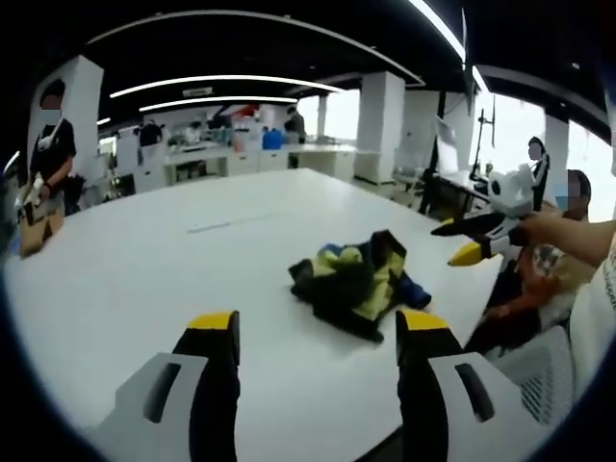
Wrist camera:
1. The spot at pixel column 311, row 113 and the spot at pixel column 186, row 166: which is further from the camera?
the spot at pixel column 311, row 113
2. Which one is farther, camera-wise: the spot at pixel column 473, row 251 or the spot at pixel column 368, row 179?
the spot at pixel column 368, row 179
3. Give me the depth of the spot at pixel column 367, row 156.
around 3.82 m
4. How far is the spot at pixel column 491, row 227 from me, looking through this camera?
around 0.23 m
